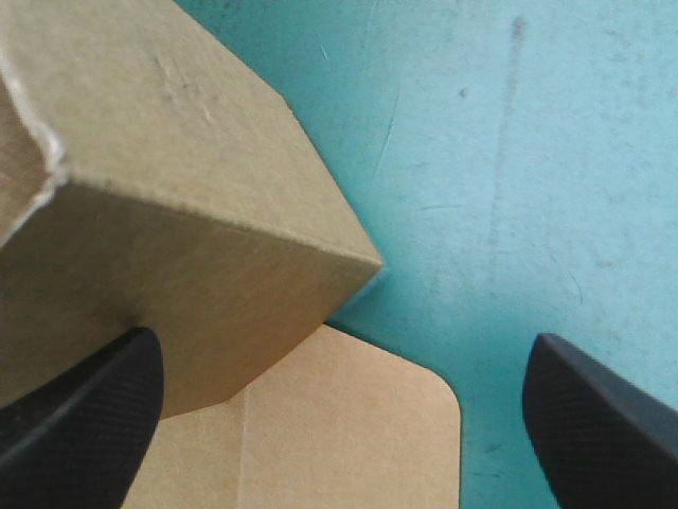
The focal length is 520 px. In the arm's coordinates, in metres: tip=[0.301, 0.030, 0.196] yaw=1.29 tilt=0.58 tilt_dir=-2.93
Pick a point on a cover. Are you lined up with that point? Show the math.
Cover: pixel (355, 424)
Spot straight below the gripper: (417, 337)
Gap right in the image ≈ -0.028 m
Gap up in the image ≈ -0.039 m
Image right, in the arm's axes = (cos(yaw), sin(yaw)) = (cos(1.29), sin(1.29)) = (0.277, 0.961)
Image up, in the arm's axes = (-sin(yaw), cos(yaw)) = (-0.961, 0.277)
Move = gap right * image right + gap up * image up = -0.028 * (0.277, 0.961) + (-0.039) * (-0.961, 0.277) = (0.030, -0.038) m
New position = tip + move = (0.301, 0.030) + (0.030, -0.038) = (0.331, -0.008) m
Distance to move = sqrt(0.030^2 + (-0.038)^2) = 0.048 m
Lined up (within 0.02 m)? 0.048 >= 0.02, so no
